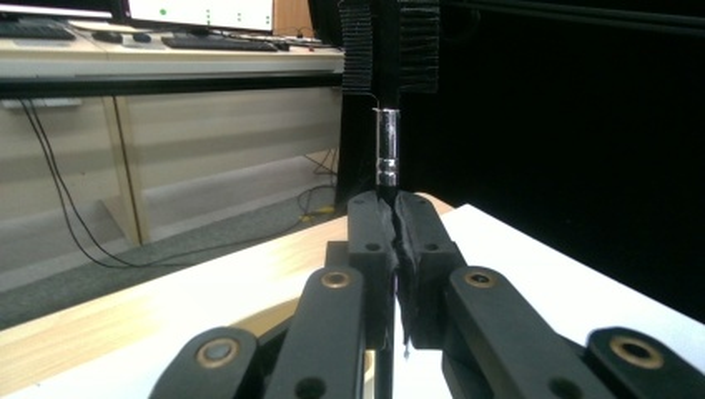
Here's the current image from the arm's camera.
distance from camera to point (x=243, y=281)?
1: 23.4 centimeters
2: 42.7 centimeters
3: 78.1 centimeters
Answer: 2
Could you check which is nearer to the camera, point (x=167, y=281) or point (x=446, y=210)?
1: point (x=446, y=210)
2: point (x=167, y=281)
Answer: 2
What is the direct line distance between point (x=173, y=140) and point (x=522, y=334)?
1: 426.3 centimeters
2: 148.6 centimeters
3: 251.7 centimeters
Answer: 2
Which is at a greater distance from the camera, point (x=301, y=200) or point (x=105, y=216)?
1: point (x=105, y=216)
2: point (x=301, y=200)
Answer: 2
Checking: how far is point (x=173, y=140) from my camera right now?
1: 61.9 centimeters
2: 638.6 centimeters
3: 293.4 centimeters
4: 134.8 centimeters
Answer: 4
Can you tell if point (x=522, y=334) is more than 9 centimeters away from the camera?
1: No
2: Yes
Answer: 1
